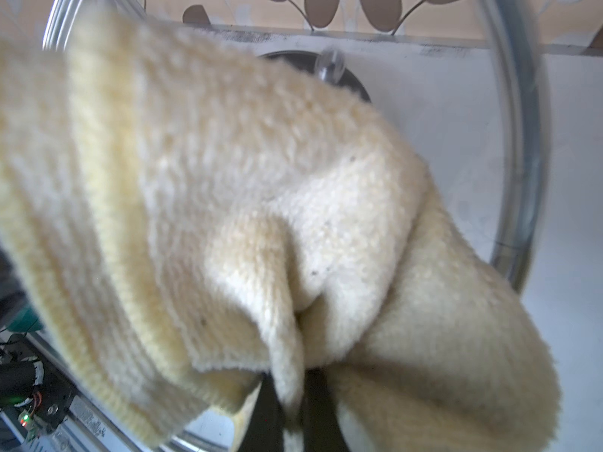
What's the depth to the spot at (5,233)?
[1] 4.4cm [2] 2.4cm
[1] 4.4cm

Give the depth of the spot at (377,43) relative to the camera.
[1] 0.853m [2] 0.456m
[2] 0.456m

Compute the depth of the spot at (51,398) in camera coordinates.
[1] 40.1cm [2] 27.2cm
[1] 40.1cm

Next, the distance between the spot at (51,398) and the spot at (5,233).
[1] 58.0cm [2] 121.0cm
[1] 58.0cm

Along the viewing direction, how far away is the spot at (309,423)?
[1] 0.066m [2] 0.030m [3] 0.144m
[1] 0.066m

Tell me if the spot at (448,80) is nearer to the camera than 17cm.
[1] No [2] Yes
[1] No

